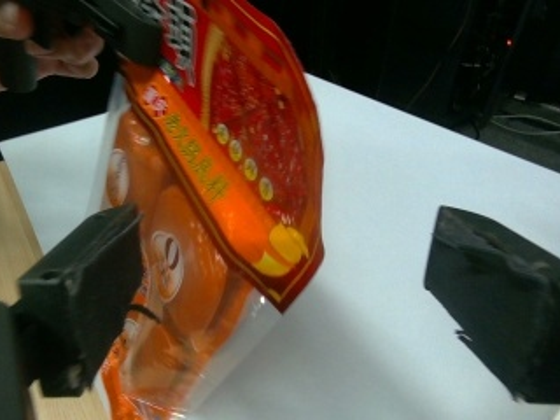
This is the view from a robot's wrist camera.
Which object, pixel column 492, row 128 or pixel column 63, row 289, has more distance to the camera?
Answer:
Pixel column 492, row 128.
Please report the distance between the lens and pixel column 382, row 70.
Answer:
Roughly 154.8 cm.
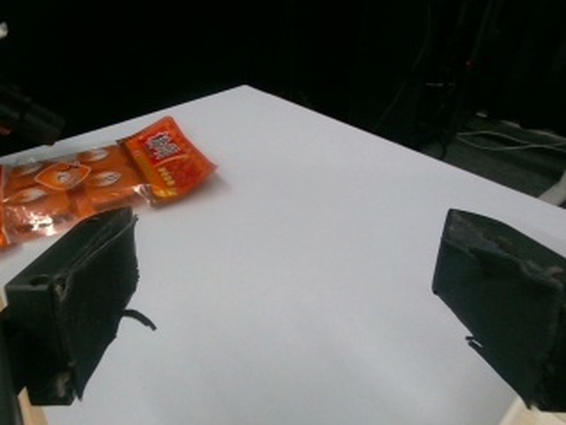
Which object, pixel column 547, row 123 or pixel column 144, row 193, has more distance to the camera?
Answer:
Pixel column 547, row 123.
Please report the distance between the lens and pixel column 39, row 131.
Answer:
Roughly 41.4 cm.
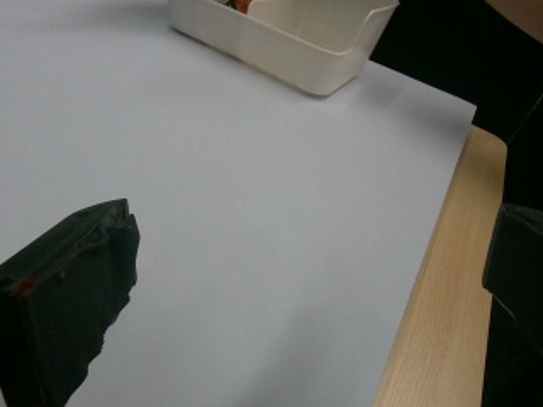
Which object, pixel column 77, row 295 or pixel column 292, row 323, has more distance to the camera?
Answer:
Pixel column 292, row 323.
Please report the distance between the lens and pixel column 0, row 107.
Answer:
Roughly 25.4 cm.
